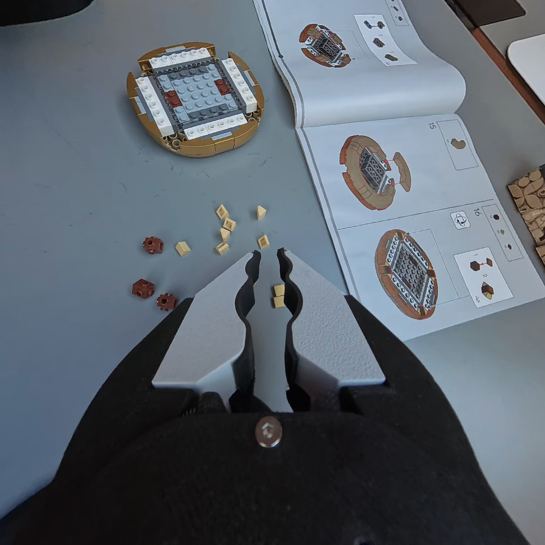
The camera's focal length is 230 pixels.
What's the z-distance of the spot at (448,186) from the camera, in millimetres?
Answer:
213 mm.
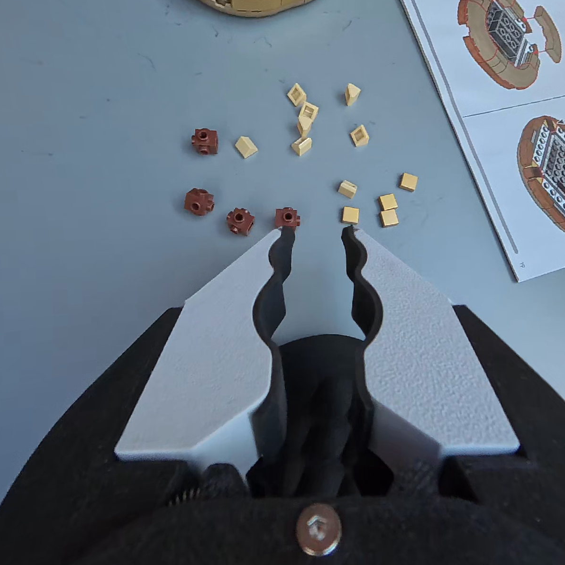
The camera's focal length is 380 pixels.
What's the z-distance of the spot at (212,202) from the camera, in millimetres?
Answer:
178 mm.
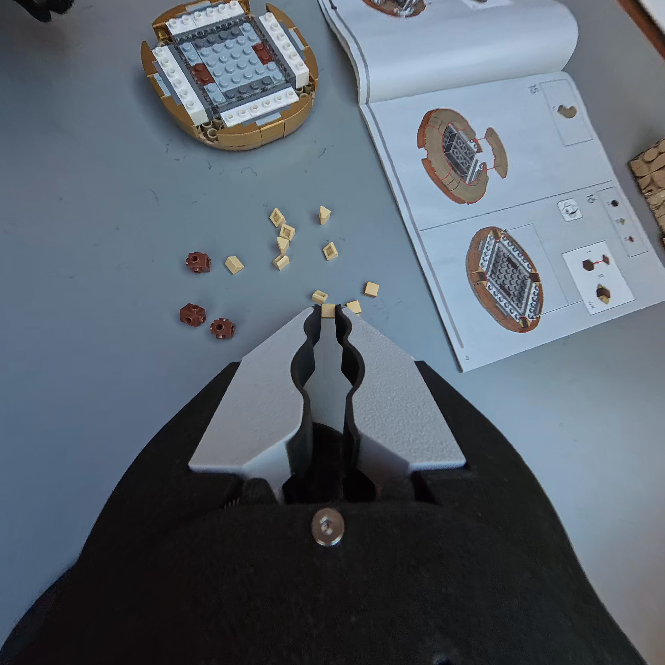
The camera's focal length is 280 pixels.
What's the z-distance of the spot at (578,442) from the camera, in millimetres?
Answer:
174 mm.
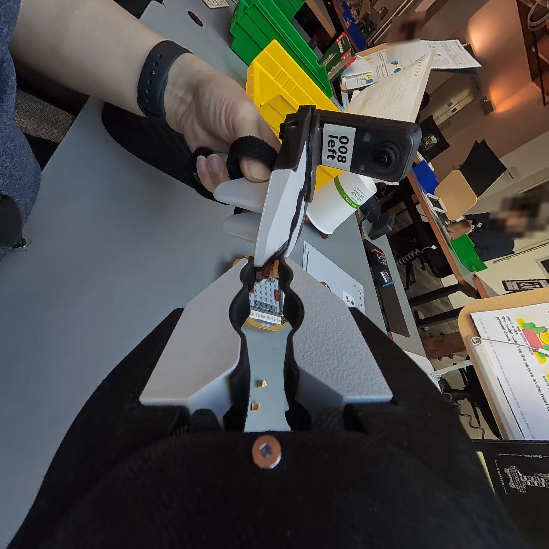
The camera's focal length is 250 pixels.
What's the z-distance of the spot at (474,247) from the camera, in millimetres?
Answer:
1961 mm.
